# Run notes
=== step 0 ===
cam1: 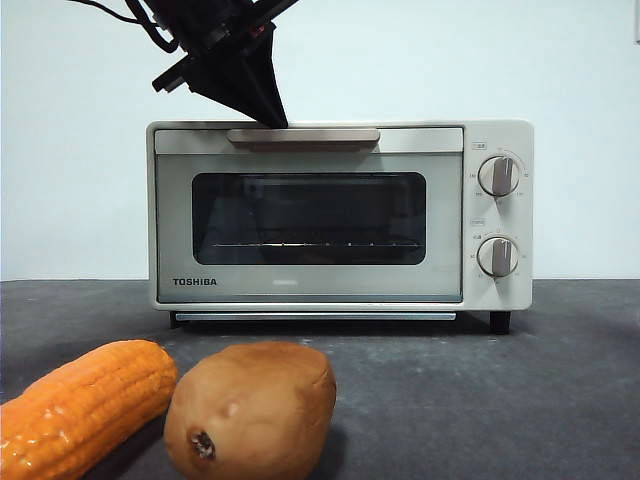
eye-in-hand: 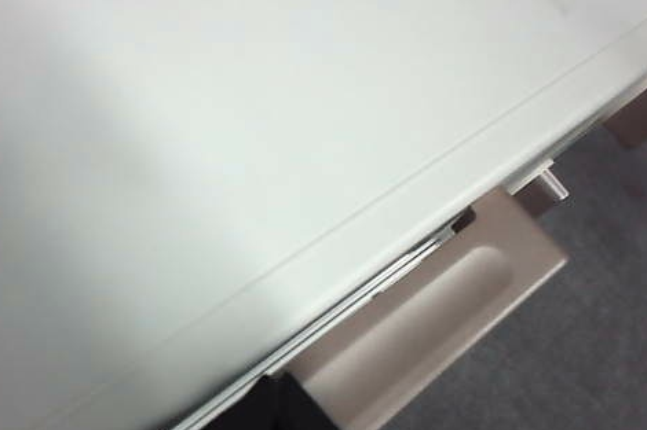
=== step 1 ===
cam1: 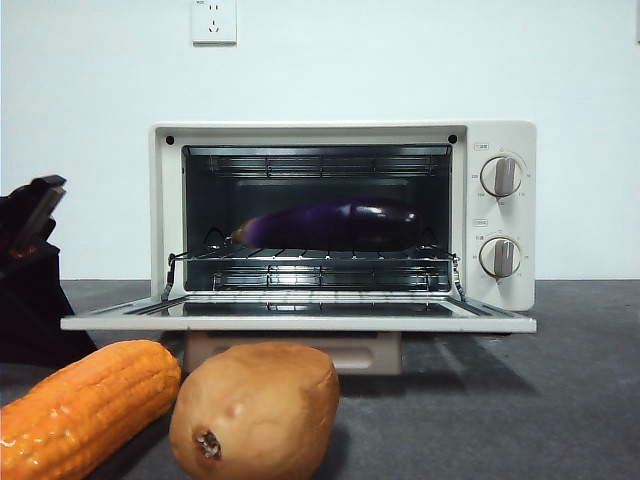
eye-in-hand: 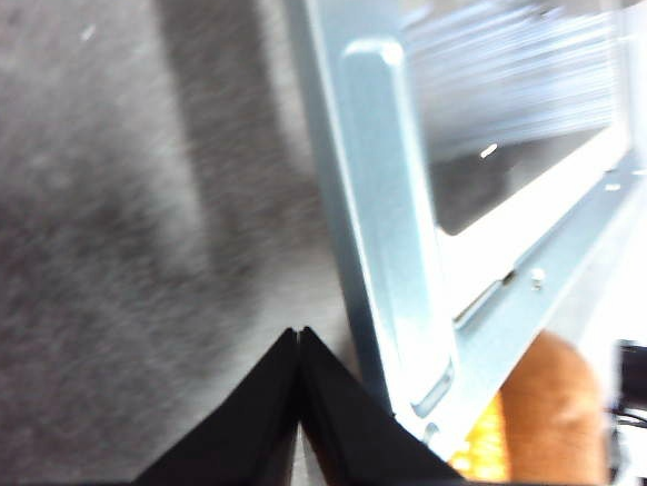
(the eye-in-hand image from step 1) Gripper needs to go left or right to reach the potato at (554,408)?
right
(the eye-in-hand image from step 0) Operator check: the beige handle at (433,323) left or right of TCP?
Right, judging by the image.
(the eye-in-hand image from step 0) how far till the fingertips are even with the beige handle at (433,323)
Around 21 mm forward.
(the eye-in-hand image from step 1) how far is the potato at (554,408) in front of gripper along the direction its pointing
The potato at (554,408): 56 mm.
